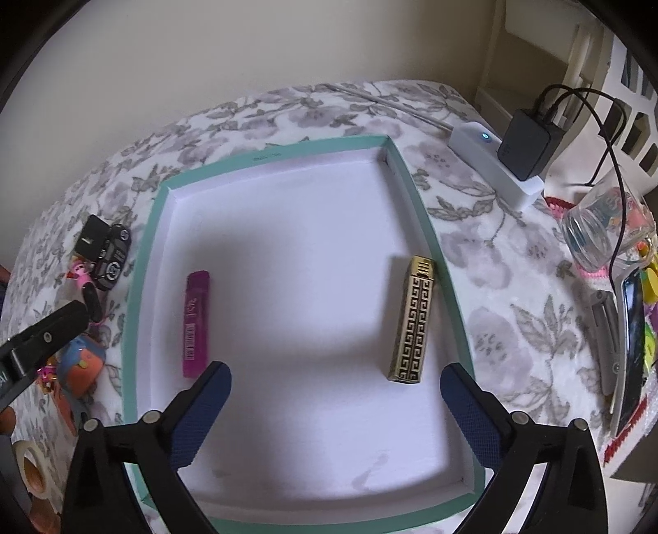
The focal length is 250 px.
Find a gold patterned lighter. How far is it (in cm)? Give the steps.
Pixel: (413, 321)
Edge pixels: (399, 317), (427, 322)
Size in the image = √((427 - 399)² + (322 - 317)²) = 28 px
Physical size ≈ 1.7 cm
Depth = focal length × physical size / size in the image = 250 × 1.7 / 28 = 15.2 cm
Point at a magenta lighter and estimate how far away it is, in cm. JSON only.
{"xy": [198, 325], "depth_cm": 15.7}
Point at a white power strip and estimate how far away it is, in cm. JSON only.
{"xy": [494, 164], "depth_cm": 19.2}
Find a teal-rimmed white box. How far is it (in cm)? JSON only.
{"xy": [152, 230], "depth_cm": 18.3}
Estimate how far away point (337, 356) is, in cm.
15.6
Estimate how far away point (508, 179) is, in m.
0.186
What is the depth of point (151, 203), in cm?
23.1
